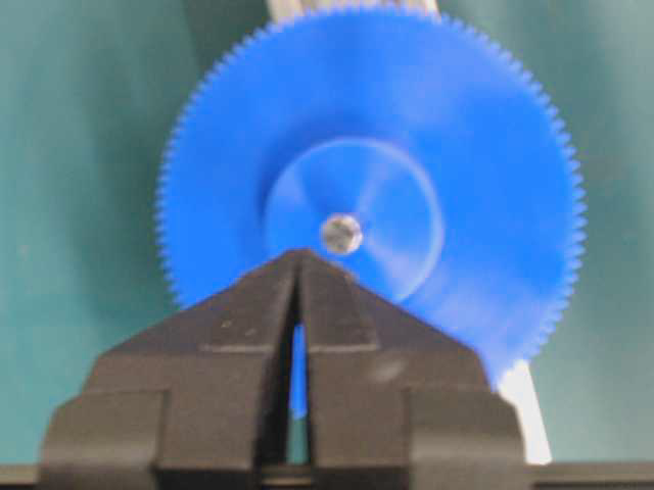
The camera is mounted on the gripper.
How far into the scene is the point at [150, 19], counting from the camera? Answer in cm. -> roughly 26.5 cm
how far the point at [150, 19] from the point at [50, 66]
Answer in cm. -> roughly 5.0 cm
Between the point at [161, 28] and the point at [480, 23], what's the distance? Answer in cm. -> roughly 12.7 cm
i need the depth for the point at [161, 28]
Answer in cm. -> roughly 26.4 cm
